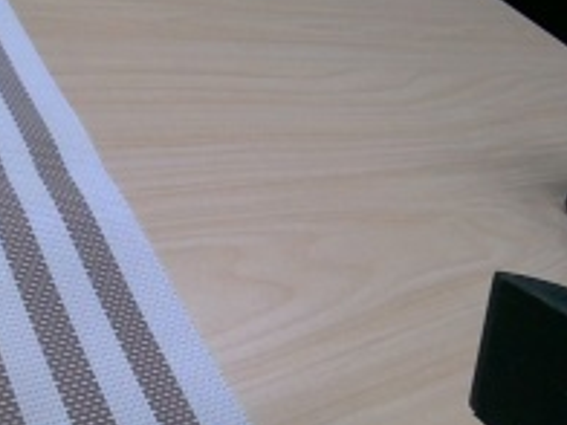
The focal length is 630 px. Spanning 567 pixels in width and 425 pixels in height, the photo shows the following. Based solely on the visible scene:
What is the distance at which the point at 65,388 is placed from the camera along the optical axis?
157 millimetres

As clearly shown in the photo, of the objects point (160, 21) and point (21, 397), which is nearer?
point (21, 397)

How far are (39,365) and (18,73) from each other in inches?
5.72

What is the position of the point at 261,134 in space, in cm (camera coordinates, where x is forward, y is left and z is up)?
(29.5, 1.1, 3.6)

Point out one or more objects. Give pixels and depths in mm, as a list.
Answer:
- mat (59, 348): 165 mm

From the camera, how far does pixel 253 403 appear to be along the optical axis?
18.2 cm

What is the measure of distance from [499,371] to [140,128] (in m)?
0.193

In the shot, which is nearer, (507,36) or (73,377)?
(73,377)

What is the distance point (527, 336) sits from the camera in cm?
9.5

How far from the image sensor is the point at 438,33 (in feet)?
1.660

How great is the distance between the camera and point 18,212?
195 mm

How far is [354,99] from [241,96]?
0.251ft

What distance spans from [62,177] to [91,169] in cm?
1.3

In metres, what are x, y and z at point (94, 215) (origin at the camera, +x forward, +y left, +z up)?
(0.209, 0.065, -0.001)

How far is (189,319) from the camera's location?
195 mm

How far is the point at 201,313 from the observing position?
198 mm

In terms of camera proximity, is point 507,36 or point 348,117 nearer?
point 348,117

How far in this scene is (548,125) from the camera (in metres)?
0.449
